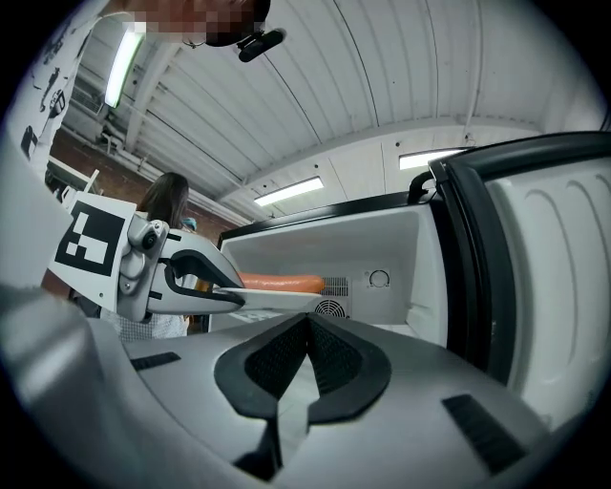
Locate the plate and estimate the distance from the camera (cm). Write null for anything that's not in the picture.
(285, 301), 15.8 cm

